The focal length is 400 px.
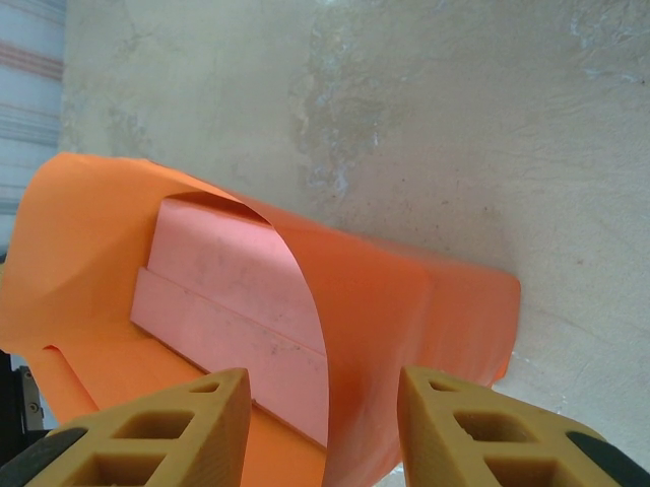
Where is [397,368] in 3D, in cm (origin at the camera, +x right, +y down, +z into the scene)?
(1.9, 3.3, 10.3)

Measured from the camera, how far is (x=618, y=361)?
0.709 ft

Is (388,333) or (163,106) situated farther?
(163,106)

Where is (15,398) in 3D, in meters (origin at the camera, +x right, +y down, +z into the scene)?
(-0.157, 0.080, 0.203)

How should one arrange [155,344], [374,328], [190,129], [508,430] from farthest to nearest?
1. [190,129]
2. [155,344]
3. [374,328]
4. [508,430]

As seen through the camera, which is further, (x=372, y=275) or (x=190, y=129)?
(x=190, y=129)

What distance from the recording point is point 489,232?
254 millimetres

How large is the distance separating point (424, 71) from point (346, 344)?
0.246 meters

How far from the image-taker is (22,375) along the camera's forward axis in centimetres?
21.5

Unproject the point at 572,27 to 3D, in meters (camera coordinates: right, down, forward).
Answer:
(0.143, -0.122, 0.227)

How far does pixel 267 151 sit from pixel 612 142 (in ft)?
0.844

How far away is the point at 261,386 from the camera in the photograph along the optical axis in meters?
0.157

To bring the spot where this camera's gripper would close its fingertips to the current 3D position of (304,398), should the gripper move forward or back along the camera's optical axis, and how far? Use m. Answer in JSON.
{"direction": "forward", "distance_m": 0.051}

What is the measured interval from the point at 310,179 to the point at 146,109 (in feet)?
0.883

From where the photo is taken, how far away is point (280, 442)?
0.143 metres

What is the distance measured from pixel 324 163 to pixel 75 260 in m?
0.196

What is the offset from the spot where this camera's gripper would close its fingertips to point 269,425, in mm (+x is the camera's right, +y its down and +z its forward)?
(-21, 36, 56)

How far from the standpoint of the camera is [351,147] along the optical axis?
0.313 m

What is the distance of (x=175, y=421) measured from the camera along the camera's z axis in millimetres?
73

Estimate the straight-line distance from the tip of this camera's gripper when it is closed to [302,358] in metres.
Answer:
0.054

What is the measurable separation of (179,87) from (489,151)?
34.4cm

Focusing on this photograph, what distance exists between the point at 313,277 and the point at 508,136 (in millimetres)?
212

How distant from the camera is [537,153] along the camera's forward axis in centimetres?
23.8

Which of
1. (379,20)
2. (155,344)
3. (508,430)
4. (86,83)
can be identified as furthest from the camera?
(86,83)

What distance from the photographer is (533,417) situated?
68 millimetres

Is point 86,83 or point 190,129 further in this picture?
point 86,83

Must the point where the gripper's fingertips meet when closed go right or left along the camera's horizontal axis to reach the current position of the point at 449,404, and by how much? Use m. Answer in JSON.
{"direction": "right", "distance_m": 0.022}
